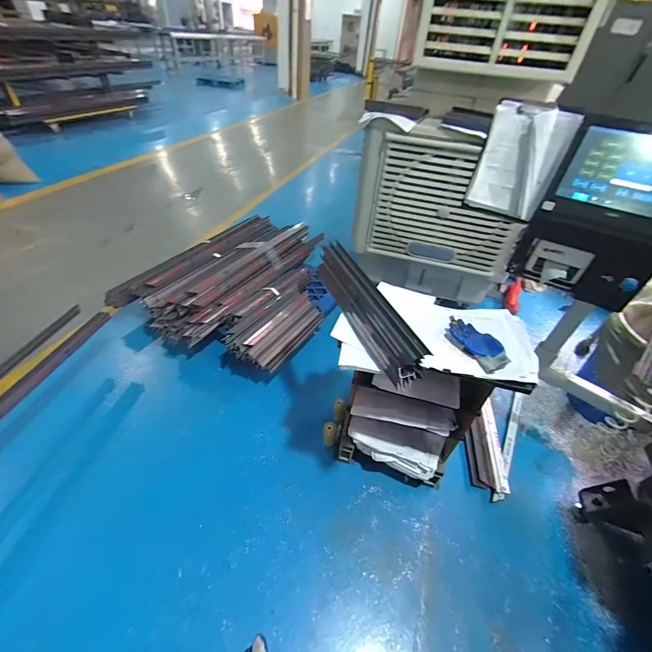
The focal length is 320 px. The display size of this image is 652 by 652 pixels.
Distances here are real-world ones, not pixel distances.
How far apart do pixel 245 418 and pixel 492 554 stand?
1.262m

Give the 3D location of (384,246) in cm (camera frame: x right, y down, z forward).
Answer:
(38.8, -52.5, 213.8)

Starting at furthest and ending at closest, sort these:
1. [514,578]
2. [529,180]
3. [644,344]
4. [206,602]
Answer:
1. [644,344]
2. [514,578]
3. [206,602]
4. [529,180]

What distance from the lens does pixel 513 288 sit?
249.2 centimetres

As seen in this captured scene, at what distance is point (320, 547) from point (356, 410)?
0.554 metres

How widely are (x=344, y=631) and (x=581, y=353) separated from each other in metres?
1.906

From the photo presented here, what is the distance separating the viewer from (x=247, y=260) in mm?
1985

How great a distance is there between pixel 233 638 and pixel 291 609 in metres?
0.196

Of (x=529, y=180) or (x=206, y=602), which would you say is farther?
(x=206, y=602)

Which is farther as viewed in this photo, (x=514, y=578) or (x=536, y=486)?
(x=536, y=486)

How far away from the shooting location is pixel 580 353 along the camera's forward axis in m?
1.930

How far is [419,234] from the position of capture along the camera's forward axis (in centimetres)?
202.1

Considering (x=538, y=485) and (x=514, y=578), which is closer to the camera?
(x=514, y=578)

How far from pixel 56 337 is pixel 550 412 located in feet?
8.789

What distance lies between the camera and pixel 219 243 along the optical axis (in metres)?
2.367

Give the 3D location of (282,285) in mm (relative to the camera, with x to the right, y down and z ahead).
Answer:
(-278, -253, 2039)

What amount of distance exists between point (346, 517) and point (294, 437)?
0.451 metres

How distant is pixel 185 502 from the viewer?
4.631ft

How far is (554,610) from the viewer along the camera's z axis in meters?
1.193

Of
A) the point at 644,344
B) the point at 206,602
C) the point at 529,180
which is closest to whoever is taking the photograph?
the point at 529,180

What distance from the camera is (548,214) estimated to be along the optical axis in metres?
0.998

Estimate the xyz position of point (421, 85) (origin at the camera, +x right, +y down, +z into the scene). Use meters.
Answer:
(0.483, -1.209, 1.623)

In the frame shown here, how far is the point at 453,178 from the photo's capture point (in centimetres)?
173.2
